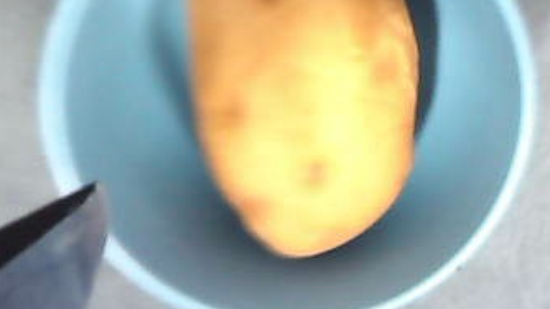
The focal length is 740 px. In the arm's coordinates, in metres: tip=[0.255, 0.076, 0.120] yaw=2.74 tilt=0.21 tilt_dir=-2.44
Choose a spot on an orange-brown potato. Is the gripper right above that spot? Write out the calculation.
Orange-brown potato: pixel (303, 81)
Spot straight below the gripper: (353, 125)
Error right in the picture ≈ -0.013 m
Error up in the picture ≈ 0.012 m
Picture right, in the arm's axes = (cos(yaw), sin(yaw)) = (cos(2.74), sin(2.74)) = (-0.920, 0.391)
Picture up, in the arm's axes = (-sin(yaw), cos(yaw)) = (-0.391, -0.920)
Move = error right × picture right + error up × picture up = -0.013 × (-0.920, 0.391) + 0.012 × (-0.391, -0.920) = (0.007, -0.016) m
New position = tip + move = (0.255, 0.076) + (0.007, -0.016) = (0.262, 0.060) m
Length of the move = √(0.007² + (-0.016)²) = 0.017 m
Lined up (within 0.02 m)? 0.017 < 0.02, so yes
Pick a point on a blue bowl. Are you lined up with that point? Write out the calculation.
Blue bowl: pixel (478, 160)
Spot straight below the gripper: (353, 125)
Error right in the picture ≈ 0.037 m
Error up in the picture ≈ -0.015 m
Picture right, in the arm's axes = (cos(yaw), sin(yaw)) = (cos(2.74), sin(2.74)) = (-0.920, 0.391)
Picture up, in the arm's axes = (-sin(yaw), cos(yaw)) = (-0.391, -0.920)
Move = error right × picture right + error up × picture up = 0.037 × (-0.920, 0.391) + (-0.015) × (-0.391, -0.920) = (-0.028, 0.028) m
New position = tip + move = (0.255, 0.076) + (-0.028, 0.028) = (0.227, 0.104) m
Length of the move = √((-0.028)² + 0.028²) = 0.040 m
Lined up (within 0.02 m)? 0.040 ≥ 0.02, so no
